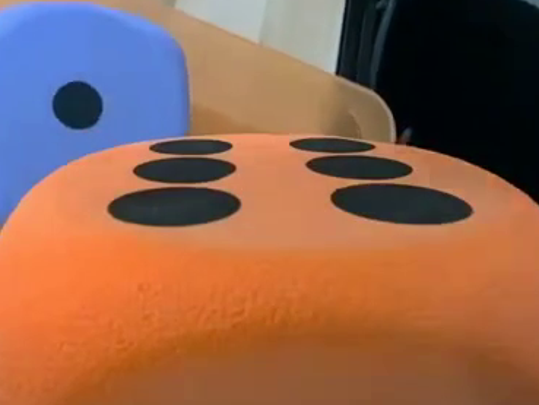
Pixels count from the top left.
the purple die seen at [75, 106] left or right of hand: left
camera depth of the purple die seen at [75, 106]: 17.3 cm
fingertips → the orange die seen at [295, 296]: 5.0 cm
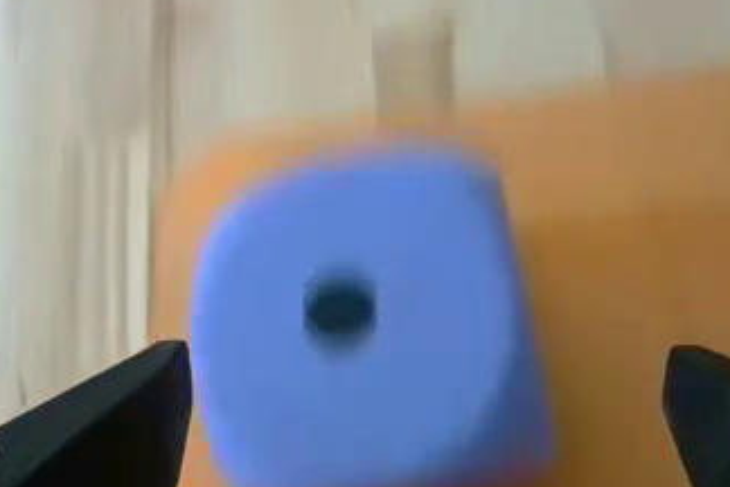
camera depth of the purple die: 16.4 cm
